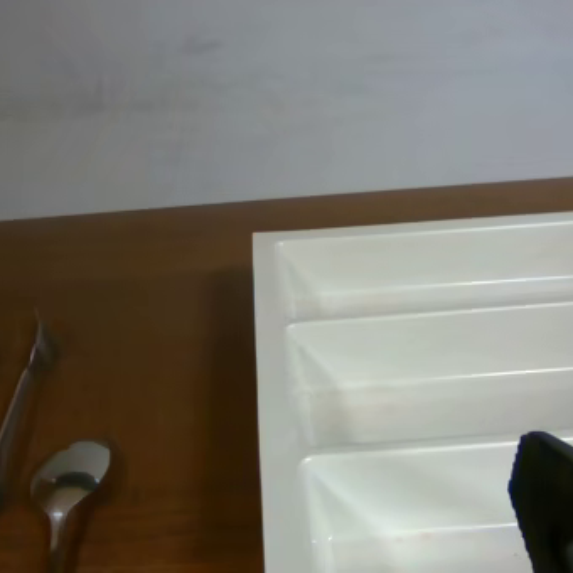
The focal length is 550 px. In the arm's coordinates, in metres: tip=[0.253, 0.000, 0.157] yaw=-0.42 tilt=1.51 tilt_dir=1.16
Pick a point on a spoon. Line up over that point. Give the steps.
Spoon: pixel (71, 474)
Where the gripper would land: below the picture
Offset right in the picture ~ -0.117 m
Offset up in the picture ~ 0.142 m
Picture right, in the arm's axes = (cos(yaw), sin(yaw)) = (cos(-0.42), sin(-0.42)) = (0.913, -0.408)
Picture up, in the arm's axes = (-sin(yaw), cos(yaw)) = (0.408, 0.913)
Move = offset right * picture right + offset up * picture up = -0.117 * (0.913, -0.408) + 0.142 * (0.408, 0.913) = (-0.049, 0.177) m
Goal = tip + move = (0.253, 0.000) + (-0.049, 0.177) = (0.204, 0.177) m
Length of the move = sqrt((-0.049)**2 + 0.177**2) = 0.184 m
Already lined up (within 0.02 m)? 0.184 >= 0.02, so no
